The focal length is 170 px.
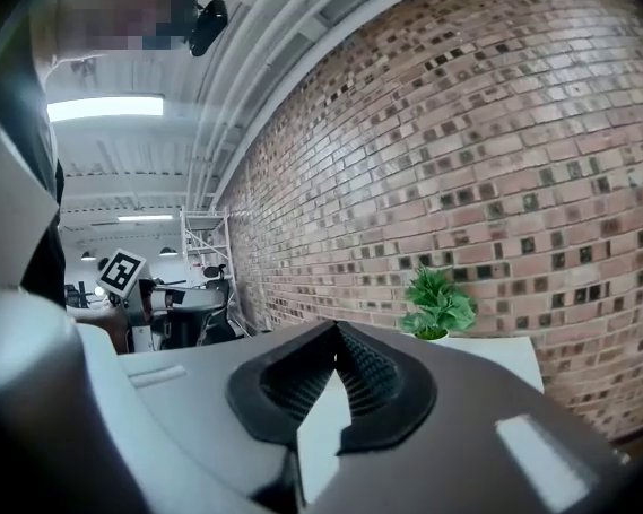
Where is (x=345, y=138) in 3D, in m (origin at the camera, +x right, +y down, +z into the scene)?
(0.105, -0.561, 0.693)

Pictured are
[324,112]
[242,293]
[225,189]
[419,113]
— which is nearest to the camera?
[419,113]

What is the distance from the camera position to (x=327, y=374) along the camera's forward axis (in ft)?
0.34

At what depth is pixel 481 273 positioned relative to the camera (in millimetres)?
400

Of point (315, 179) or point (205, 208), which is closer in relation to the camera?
point (315, 179)

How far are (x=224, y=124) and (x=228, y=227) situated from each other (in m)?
1.37

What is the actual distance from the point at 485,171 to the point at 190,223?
9.644 feet

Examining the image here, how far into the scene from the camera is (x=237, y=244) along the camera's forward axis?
205.5 cm

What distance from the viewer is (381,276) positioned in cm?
67.5

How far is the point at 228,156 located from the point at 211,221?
1.01m

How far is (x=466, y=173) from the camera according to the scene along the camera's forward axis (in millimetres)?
383

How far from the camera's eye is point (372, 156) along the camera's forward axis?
612 millimetres

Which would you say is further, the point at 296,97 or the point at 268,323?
the point at 268,323

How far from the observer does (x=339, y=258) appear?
832 millimetres

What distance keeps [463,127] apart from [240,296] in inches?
105.67

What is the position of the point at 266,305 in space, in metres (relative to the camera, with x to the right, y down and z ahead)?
(-0.533, 0.470, 1.613)

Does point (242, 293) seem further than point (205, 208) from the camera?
No

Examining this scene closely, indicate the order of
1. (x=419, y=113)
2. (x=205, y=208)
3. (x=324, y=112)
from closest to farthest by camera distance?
1. (x=419, y=113)
2. (x=324, y=112)
3. (x=205, y=208)

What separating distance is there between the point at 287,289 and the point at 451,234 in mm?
1080

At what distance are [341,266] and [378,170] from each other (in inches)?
18.41

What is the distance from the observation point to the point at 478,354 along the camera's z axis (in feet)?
1.17

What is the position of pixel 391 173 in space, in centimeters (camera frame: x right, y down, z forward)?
(26.4, -31.7, 56.9)

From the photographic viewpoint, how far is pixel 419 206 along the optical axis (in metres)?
0.52
